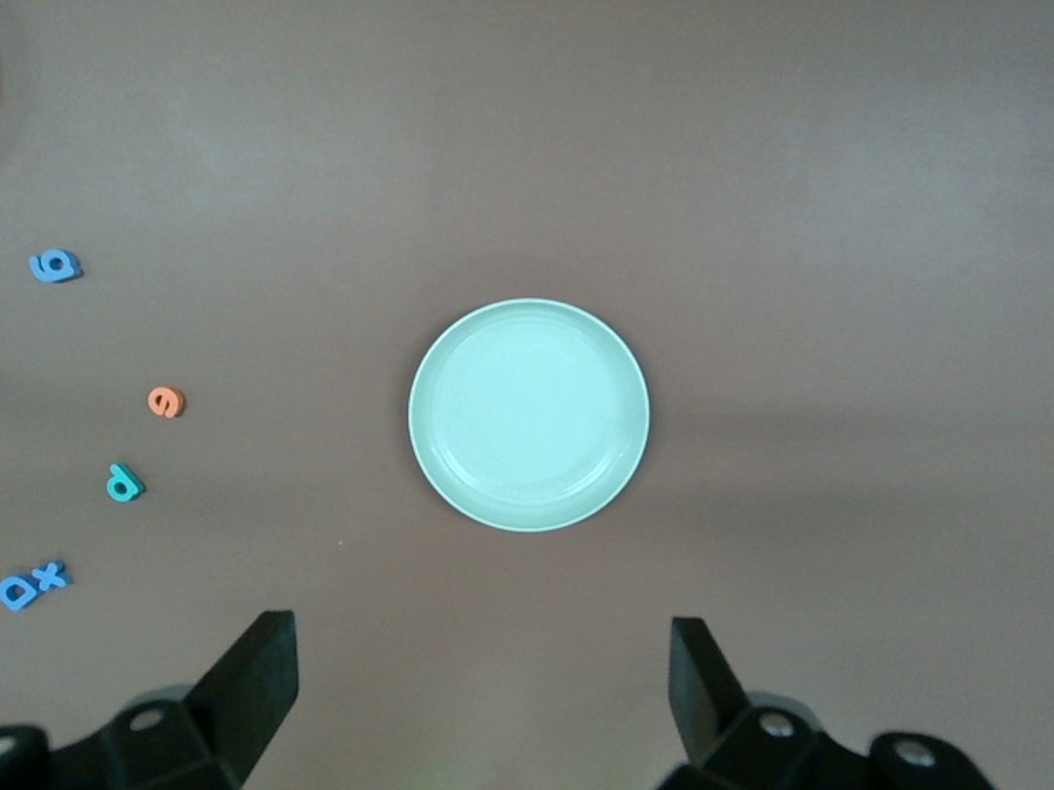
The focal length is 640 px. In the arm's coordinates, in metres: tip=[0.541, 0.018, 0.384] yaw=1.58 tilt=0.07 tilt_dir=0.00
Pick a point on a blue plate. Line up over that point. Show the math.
Blue plate: at (529, 395)
Where the gripper would land: (513, 386)
Gap right in the picture ≈ 0.013 m
Gap up in the picture ≈ -0.009 m
Picture right, in the arm's axes = (cos(yaw), sin(yaw)) = (cos(1.58), sin(1.58)) = (-0.009, 1.000)
Picture up, in the arm's axes = (-sin(yaw), cos(yaw)) = (-1.000, -0.009)
Move = gap right · picture right + gap up · picture up = 0.013 · (-0.009, 1.000) + (-0.009) · (-1.000, -0.009) = (0.009, 0.013) m
Target = tip + move = (0.541, 0.018) + (0.009, 0.013) = (0.550, 0.031) m
Length of the move = √(0.009² + 0.013²) = 0.016 m
Lined up to begin with (within 0.02 m)? 0.016 < 0.02, so yes
